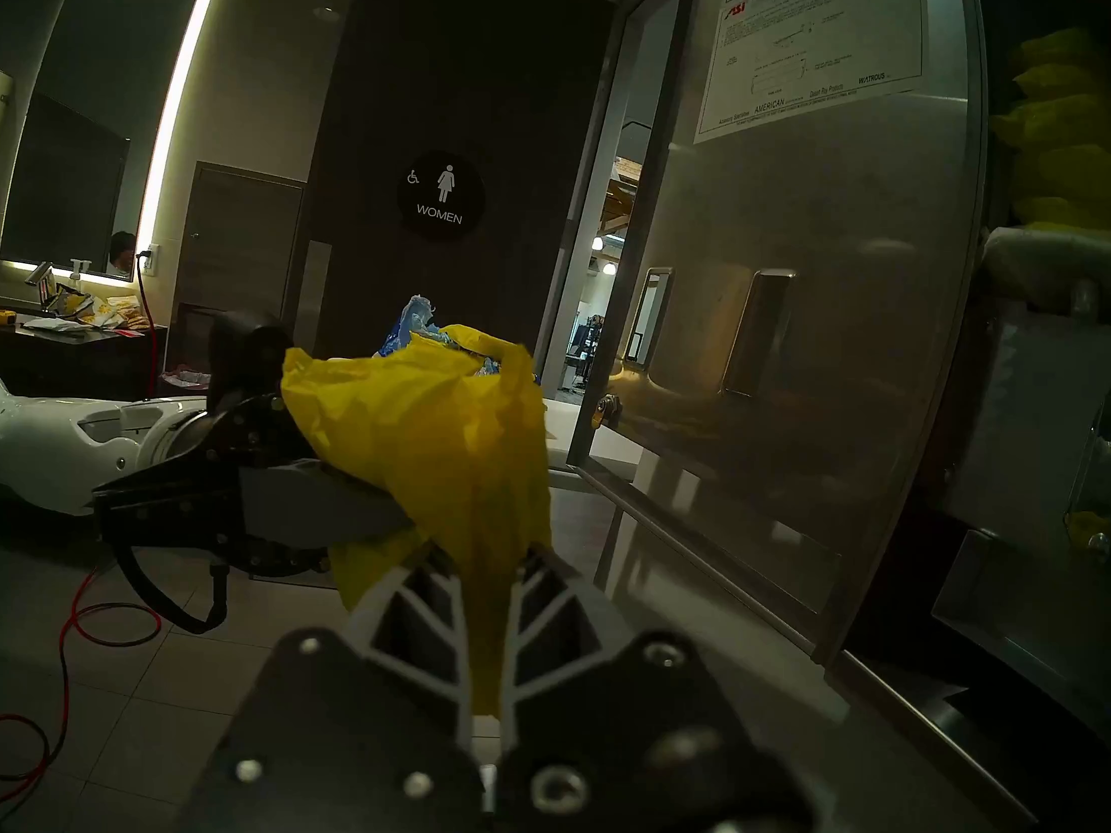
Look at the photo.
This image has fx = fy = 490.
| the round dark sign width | 29.7 centimetres. |
